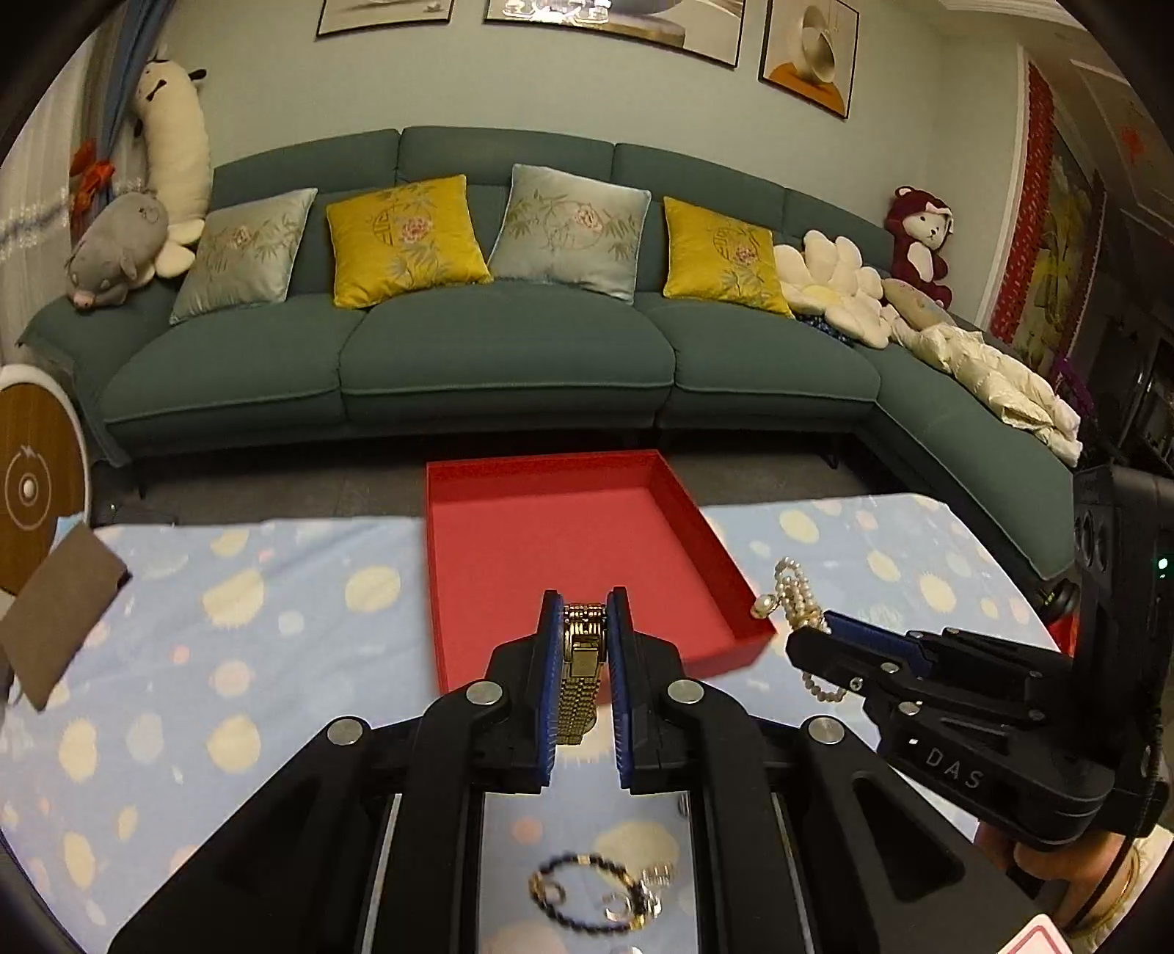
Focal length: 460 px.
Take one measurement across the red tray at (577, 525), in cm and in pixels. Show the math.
True span ≈ 25.6 cm
Edges: (430, 577), (731, 561)
Span in pixels = sqrt((731 - 430)^2 + (577 - 561)^2) = 301 px
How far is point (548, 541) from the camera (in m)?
0.422
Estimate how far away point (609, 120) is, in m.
1.186
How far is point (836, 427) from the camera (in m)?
1.168
